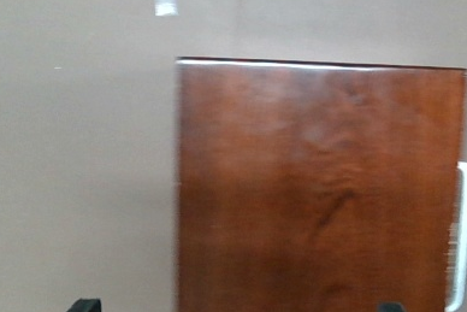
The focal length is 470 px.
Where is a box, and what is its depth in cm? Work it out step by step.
Location: (313, 240)
Edges: (178, 236), (449, 245)
Span in the image = sqrt((449 - 178)^2 + (245 - 236)^2) = 271 px
Real span: about 24.9 cm
Depth = focal length * real span / span in the image = 470 * 24.9 / 271 = 43.2 cm
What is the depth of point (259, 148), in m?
0.415
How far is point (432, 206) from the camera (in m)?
0.423
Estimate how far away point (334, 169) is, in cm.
41.8
